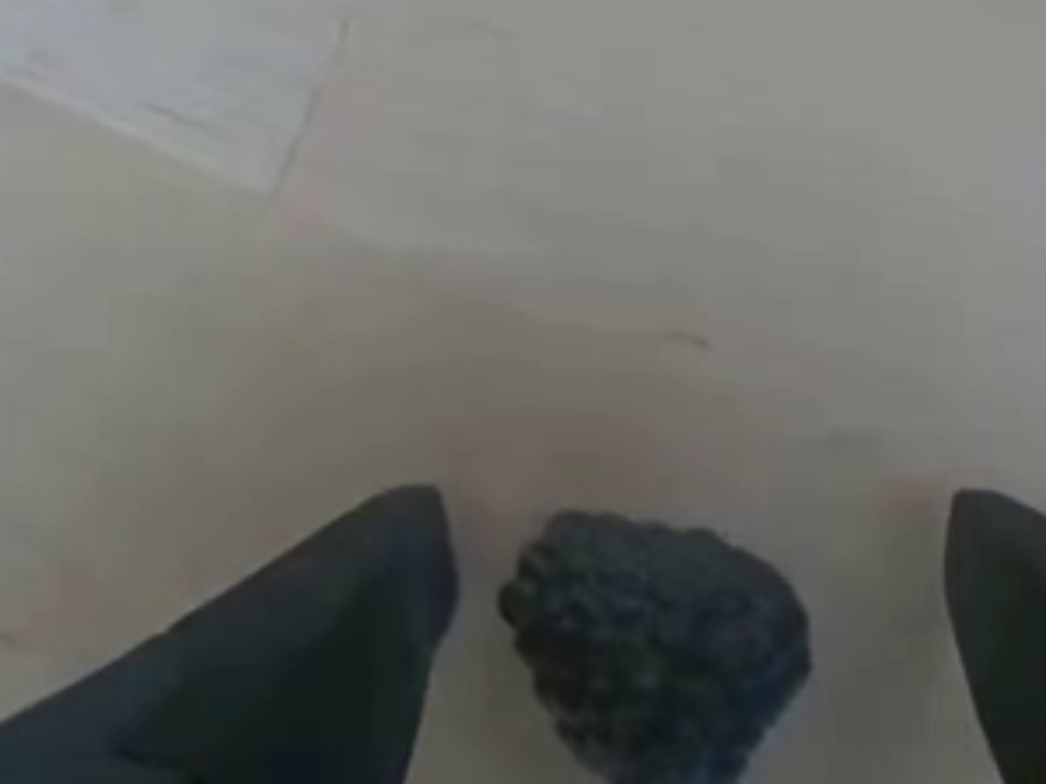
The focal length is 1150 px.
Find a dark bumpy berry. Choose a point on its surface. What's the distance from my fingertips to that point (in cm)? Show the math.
Where the fingertips would meet: at (719, 565), depth ≈ 10.9 cm
Dark bumpy berry: at (655, 656), depth ≈ 10.1 cm
Forward = object depth − fingertip depth = 10.1 − 10.9 = -0.8 cm
Right of the fingertips ≈ -0.6 cm
Down from the fingertips ≈ 0.7 cm
Straight-line distance = √(forward² + right² + down²) = √((-0.8)² + (-0.6)² + 0.7²) = 1.2 cm
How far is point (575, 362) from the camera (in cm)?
11.8
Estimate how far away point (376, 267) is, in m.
0.119
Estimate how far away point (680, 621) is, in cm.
10.2
